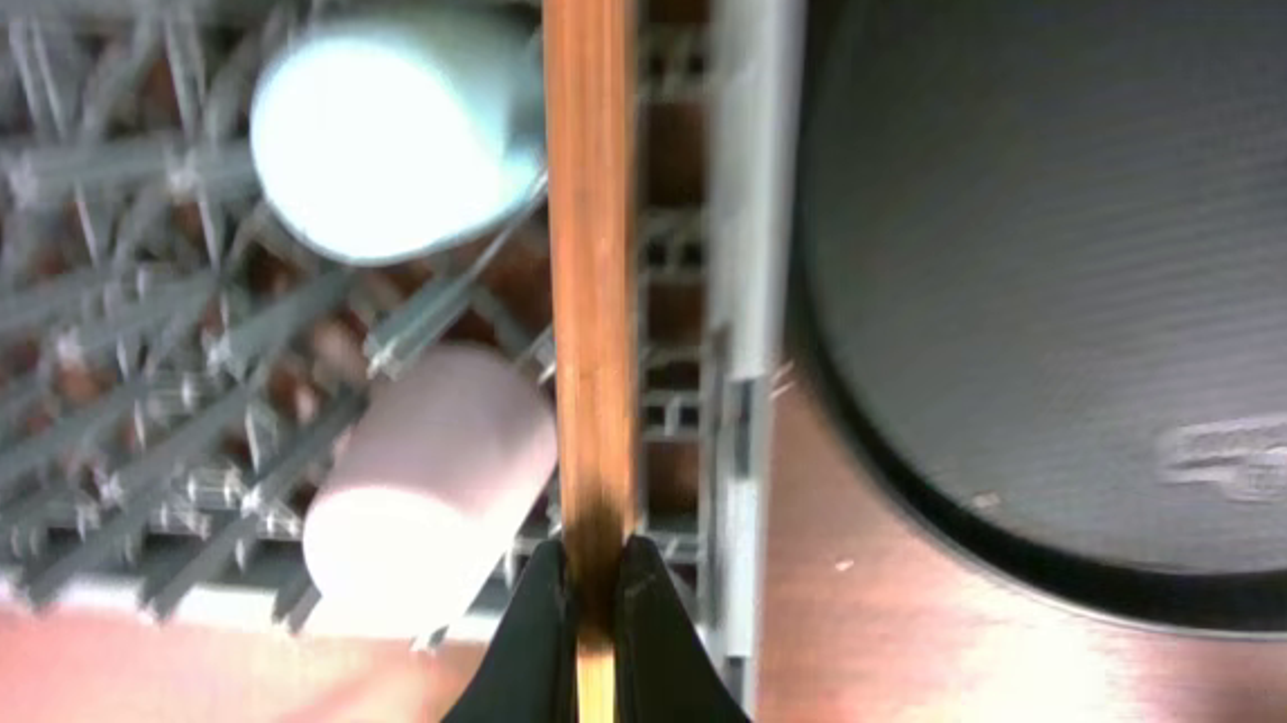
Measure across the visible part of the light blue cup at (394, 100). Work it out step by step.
Actual size ≈ 6.2 cm
Opposite edges: (387, 7), (407, 260)
Size in pixels = sqrt((407 - 387)^2 + (260 - 7)^2) = 254 px
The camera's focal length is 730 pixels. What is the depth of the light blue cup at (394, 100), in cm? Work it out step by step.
Distance = focal length * actual size / size in pixels = 730 * 6.2 / 254 = 17.8 cm
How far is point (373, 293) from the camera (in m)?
0.30
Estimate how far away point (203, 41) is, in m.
0.27
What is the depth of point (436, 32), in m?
0.18
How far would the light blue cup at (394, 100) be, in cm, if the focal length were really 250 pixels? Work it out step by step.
Distance = focal length * actual size / size in pixels = 250 * 6.2 / 254 = 6.1 cm
